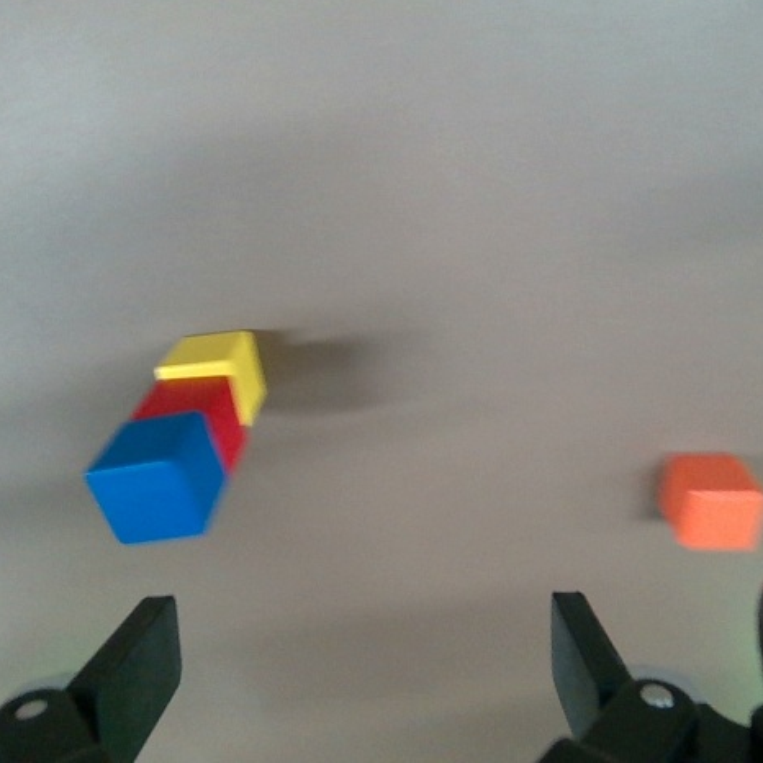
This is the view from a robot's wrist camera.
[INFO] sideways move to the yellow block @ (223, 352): 10.5 centimeters to the left
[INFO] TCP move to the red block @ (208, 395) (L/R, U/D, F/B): 10.4 centimeters to the left, 2.2 centimeters up and 21.4 centimeters forward
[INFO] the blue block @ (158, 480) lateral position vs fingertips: 11.0 centimeters to the left
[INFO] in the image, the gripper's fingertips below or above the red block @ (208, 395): below
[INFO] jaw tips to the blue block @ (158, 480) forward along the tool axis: 14.8 centimeters
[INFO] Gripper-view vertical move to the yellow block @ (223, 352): up
